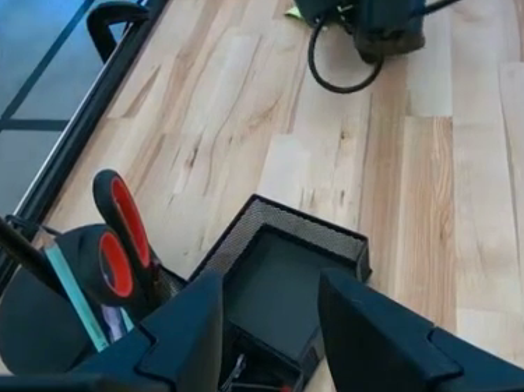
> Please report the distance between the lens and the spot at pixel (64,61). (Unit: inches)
90.2 in
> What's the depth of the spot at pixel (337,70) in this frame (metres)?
0.531 m
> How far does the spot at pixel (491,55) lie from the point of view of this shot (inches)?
19.7 in
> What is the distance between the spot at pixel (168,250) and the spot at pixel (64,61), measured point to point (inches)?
87.5 in
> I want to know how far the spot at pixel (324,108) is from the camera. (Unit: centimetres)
49.7 cm
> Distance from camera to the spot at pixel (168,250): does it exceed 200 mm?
yes
